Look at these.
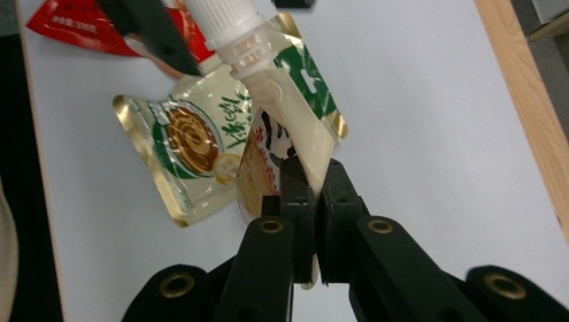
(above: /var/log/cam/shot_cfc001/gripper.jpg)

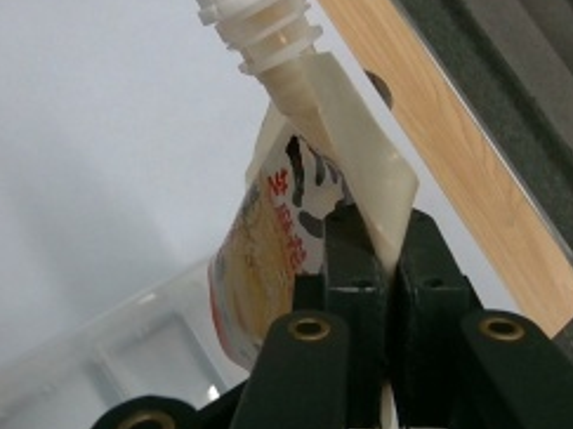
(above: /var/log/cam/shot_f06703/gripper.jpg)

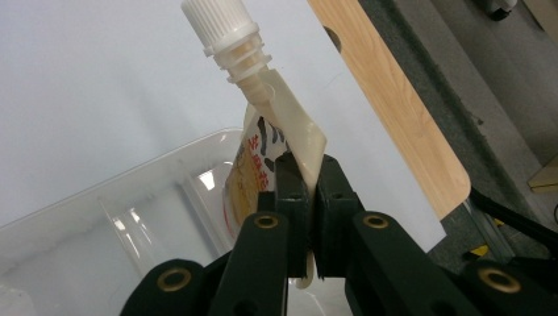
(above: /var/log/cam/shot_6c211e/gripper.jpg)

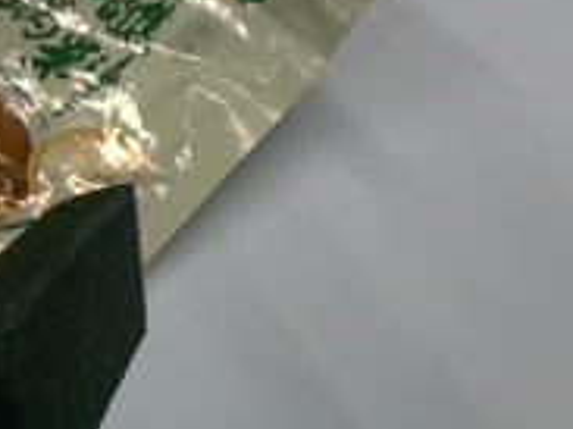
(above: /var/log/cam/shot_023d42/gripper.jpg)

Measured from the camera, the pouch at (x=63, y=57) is 204 millimeters away.
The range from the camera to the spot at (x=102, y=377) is 87 millimeters.
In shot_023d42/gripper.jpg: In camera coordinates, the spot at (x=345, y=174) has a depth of 222 millimeters.
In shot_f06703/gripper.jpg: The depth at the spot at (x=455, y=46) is 1316 millimeters.
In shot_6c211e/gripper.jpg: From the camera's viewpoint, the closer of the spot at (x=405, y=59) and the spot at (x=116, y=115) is the spot at (x=116, y=115).
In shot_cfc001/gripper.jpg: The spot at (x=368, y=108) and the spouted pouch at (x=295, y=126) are 243 millimeters apart.
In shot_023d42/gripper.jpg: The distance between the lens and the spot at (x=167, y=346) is 189 millimeters.
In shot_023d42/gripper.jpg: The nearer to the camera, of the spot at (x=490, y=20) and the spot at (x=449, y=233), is the spot at (x=449, y=233).
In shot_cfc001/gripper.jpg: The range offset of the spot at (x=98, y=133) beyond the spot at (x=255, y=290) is 203 millimeters.
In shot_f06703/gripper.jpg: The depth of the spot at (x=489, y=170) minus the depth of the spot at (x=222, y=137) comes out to 85 millimeters.
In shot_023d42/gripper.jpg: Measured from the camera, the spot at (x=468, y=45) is 257 millimeters away.
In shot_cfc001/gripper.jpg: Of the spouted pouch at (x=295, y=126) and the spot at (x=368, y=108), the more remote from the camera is the spot at (x=368, y=108).
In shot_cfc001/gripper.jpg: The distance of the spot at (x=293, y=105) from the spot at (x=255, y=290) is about 56 millimeters.
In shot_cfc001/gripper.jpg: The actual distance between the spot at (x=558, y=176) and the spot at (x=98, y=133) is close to 526 millimeters.
